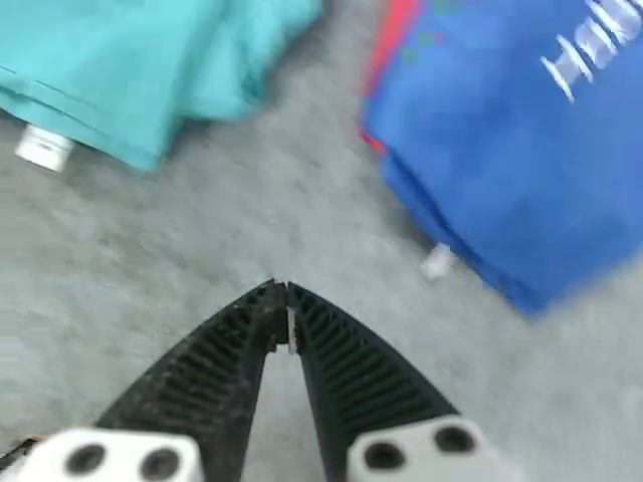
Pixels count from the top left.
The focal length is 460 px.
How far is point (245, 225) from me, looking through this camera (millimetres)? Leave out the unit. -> 230
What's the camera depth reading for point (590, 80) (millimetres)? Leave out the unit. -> 211
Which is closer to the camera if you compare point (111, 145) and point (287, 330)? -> point (287, 330)
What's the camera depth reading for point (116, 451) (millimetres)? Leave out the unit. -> 73
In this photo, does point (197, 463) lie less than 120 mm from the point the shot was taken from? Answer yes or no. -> Yes
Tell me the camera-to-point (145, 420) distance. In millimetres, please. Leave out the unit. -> 83
